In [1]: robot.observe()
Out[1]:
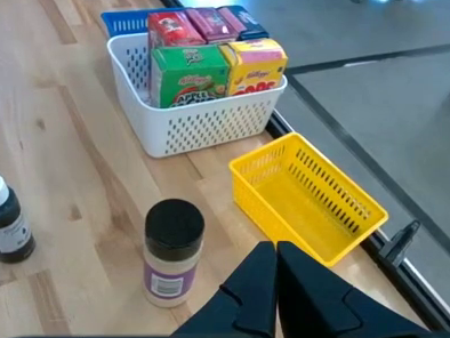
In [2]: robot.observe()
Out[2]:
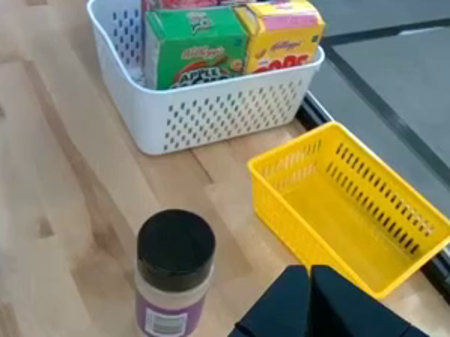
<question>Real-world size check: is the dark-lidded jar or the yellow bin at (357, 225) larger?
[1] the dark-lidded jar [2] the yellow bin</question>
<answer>2</answer>
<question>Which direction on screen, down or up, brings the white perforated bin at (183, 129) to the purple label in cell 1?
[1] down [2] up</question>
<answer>1</answer>
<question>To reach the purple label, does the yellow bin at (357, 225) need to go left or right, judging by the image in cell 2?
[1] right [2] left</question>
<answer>2</answer>
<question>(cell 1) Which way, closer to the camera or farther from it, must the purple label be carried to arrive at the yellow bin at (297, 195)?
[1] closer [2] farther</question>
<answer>2</answer>
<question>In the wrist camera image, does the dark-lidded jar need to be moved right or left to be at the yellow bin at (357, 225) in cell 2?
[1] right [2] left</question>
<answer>1</answer>
